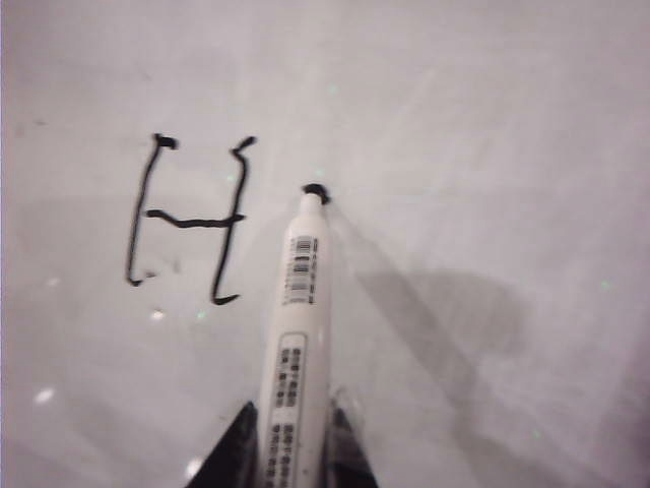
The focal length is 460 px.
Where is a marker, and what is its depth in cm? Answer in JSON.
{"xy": [296, 325], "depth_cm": 10.8}
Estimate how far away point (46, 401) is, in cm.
24.2
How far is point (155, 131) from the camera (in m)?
0.171
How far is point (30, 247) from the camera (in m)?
0.210
